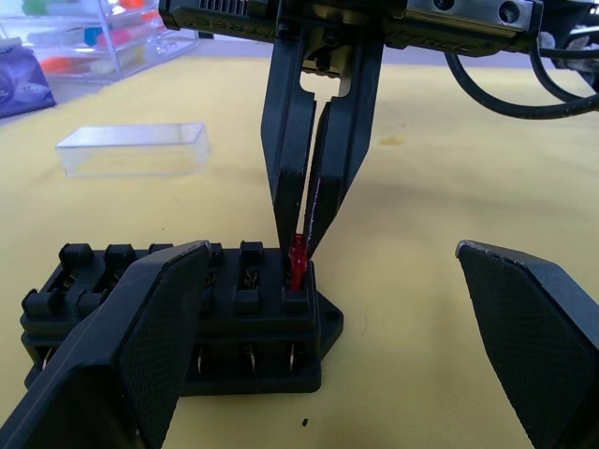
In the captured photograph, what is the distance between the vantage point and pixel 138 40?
54.3 centimetres

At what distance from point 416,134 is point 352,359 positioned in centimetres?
21.3

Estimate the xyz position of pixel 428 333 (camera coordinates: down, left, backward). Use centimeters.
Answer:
(4.2, -4.9, -13.5)

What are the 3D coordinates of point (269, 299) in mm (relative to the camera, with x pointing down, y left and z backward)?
(26, 9, -119)

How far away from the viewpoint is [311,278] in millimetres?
124

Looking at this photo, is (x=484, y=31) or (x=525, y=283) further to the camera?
(x=484, y=31)

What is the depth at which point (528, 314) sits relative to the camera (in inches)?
2.83

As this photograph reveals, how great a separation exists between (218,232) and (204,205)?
3.1 centimetres

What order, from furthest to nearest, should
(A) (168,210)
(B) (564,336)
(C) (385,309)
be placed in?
(A) (168,210) > (C) (385,309) > (B) (564,336)

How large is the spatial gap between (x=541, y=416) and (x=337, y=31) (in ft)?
0.373

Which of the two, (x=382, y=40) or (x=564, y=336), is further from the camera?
(x=382, y=40)

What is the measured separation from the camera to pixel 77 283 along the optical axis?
0.126m

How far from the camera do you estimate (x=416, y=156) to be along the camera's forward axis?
259 mm

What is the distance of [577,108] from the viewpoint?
133 millimetres

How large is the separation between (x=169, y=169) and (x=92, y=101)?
23.5cm

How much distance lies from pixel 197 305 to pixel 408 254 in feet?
0.356

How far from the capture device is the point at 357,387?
0.120 metres

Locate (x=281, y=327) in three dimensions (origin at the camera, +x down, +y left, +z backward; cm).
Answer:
(3.4, 0.5, -11.4)

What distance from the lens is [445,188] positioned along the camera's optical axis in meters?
0.220

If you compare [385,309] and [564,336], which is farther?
[385,309]

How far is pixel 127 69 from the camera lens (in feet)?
1.724

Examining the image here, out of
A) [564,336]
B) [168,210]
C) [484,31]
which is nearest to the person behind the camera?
[564,336]

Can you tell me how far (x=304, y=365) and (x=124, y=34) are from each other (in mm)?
555
